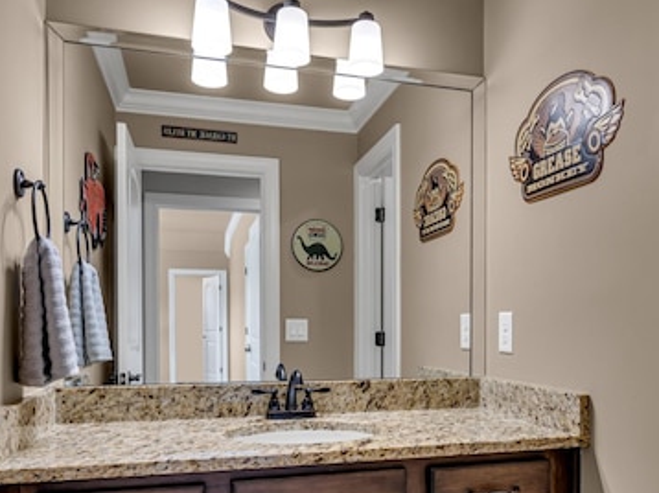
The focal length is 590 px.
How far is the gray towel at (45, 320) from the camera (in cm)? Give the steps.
Endpoints: (44, 236), (44, 385)
Physical size: about 34.7 cm
Apparent size = 385 - 236 = 149 px
Distance = focal length * physical size / apparent size = 590 * 34.7 / 149 = 137.4 cm
